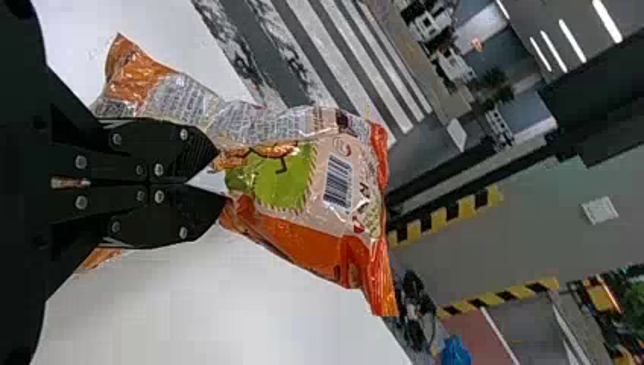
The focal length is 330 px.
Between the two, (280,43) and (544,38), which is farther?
(544,38)

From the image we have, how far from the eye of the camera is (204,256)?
15.55 inches

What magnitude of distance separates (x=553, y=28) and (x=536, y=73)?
5856 mm

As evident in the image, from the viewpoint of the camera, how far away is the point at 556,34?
7479 mm

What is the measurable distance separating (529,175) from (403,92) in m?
3.233

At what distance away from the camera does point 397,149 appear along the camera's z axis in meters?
3.428

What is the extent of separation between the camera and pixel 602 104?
1081 millimetres

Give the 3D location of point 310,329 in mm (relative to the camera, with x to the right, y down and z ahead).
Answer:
(-24, 211, 468)

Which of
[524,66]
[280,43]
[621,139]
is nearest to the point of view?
[621,139]

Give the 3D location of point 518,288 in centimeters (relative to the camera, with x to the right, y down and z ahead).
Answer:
(118.7, 66.4, 203.0)

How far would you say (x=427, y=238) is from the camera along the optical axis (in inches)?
87.77

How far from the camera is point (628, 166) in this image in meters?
1.661

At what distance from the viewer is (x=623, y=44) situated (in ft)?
3.504

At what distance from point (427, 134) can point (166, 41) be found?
15.267 ft

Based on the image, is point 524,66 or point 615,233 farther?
point 524,66

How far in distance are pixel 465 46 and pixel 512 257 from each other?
13.566 m

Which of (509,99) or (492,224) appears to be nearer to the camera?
(492,224)

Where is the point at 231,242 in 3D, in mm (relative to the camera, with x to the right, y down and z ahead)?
(-127, 81, 437)

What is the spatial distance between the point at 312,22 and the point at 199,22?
3.052 meters

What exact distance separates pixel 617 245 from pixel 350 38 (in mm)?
3341

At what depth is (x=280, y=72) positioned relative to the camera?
2289mm

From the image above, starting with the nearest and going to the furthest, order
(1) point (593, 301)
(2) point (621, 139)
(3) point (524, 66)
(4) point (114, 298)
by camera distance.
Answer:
1. (4) point (114, 298)
2. (2) point (621, 139)
3. (1) point (593, 301)
4. (3) point (524, 66)

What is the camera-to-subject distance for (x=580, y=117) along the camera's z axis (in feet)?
3.651
